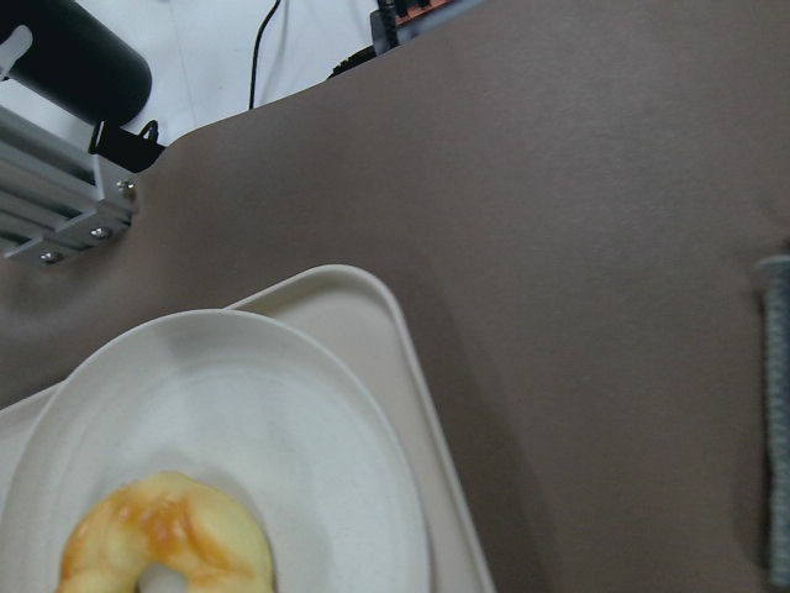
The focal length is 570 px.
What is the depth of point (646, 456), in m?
0.206
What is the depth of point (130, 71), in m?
0.464
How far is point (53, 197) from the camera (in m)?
0.272
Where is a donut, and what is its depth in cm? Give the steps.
Position in the image: (167, 538)
Opposite edges: (72, 532), (262, 532)
Size in the image = 262 - 72 = 190 px
Actual size: about 7.6 cm
Distance = focal length * actual size / size in the image = 570 * 7.6 / 190 = 22.8 cm
